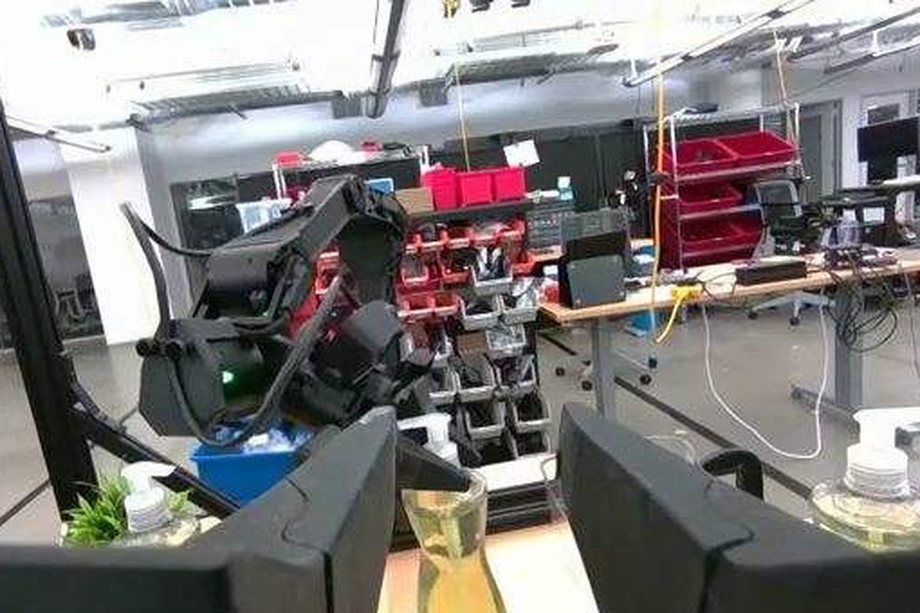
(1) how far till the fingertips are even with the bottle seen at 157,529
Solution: The bottle seen at 157,529 is 0.230 m ahead.
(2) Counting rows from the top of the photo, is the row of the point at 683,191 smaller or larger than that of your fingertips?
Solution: The row number is smaller for the point at 683,191.
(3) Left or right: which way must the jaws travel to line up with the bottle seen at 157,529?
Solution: Hmm, left.
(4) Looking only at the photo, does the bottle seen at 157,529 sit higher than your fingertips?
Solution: No.
